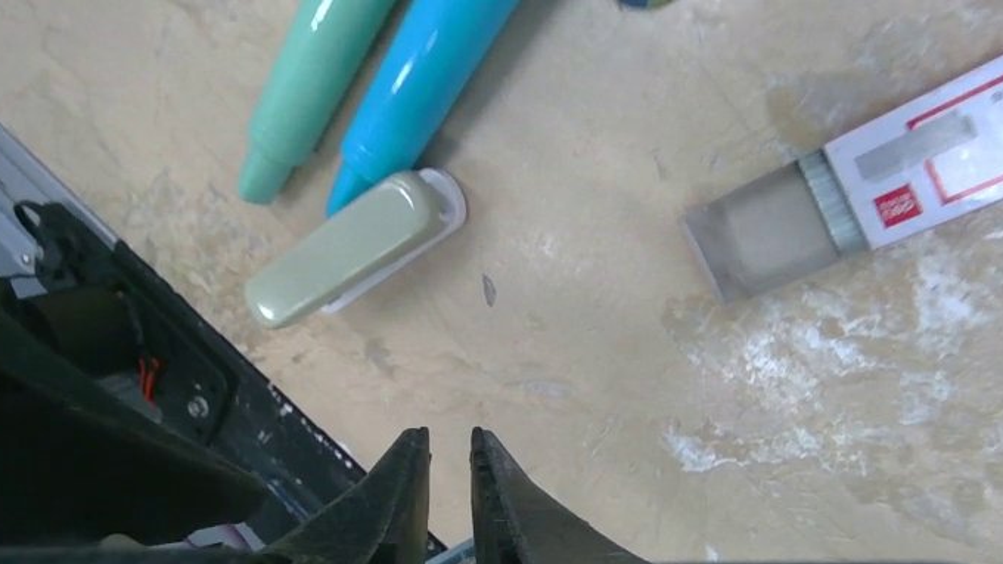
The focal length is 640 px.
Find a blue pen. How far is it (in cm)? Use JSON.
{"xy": [450, 28], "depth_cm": 23.3}
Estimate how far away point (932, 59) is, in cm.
18.9
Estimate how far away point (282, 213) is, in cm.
34.3
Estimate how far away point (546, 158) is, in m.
0.259
